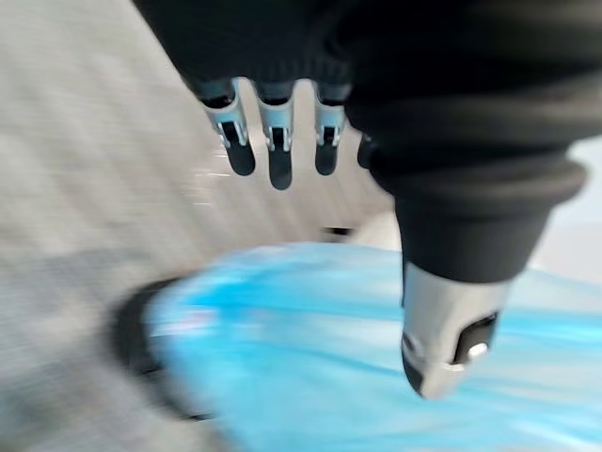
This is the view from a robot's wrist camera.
Q1. depth of pixel [469, 161]
[inches]
A1. approximately 2.0 inches

Q2. the depth at pixel [227, 88] in inches?
A2. approximately 4.3 inches

Q3. What is the distance between the camera and pixel [172, 30] in inches?
A3. approximately 2.4 inches

Q4. Who is nearer to the camera, pixel [548, 214] or pixel [210, 206]?
A4. pixel [548, 214]

Q5. Let me know the depth of pixel [288, 71]. [inches]
A5. approximately 2.7 inches

Q6. In this picture, how far from the camera is pixel [228, 93] in inches?
A6. approximately 4.5 inches

